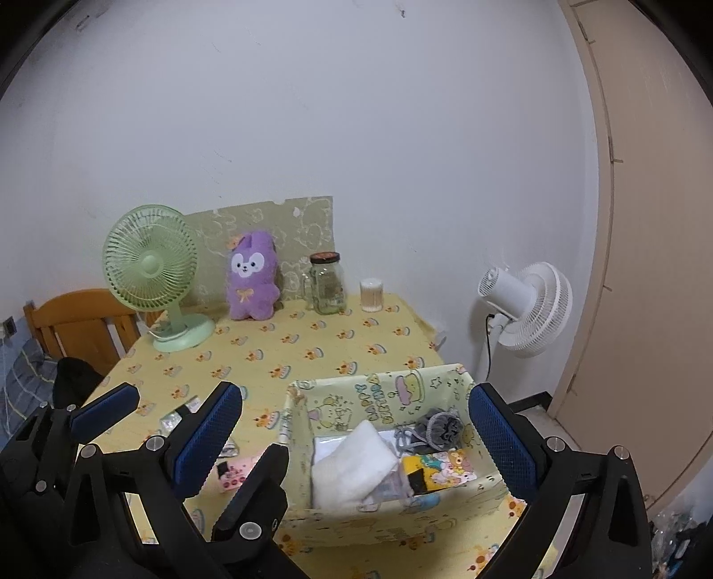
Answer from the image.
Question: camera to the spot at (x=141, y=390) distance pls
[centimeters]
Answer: 39.2 cm

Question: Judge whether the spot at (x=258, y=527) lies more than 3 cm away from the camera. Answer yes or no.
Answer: yes

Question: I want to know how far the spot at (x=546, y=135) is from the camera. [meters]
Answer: 0.650 m

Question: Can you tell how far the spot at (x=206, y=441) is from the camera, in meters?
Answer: 0.077 m

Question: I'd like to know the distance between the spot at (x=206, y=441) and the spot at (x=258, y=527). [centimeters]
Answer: 3.5 cm

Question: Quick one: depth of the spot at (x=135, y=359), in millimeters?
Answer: 486 mm

